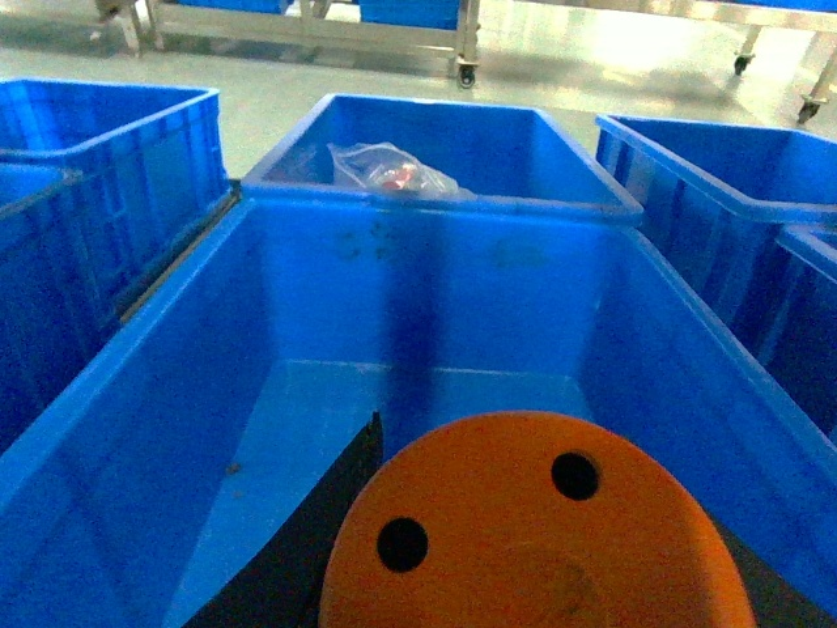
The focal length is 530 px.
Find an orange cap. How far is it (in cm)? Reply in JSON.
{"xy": [536, 529], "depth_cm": 6.1}
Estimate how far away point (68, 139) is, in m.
0.831
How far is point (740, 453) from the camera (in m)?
0.259
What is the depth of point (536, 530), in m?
0.061
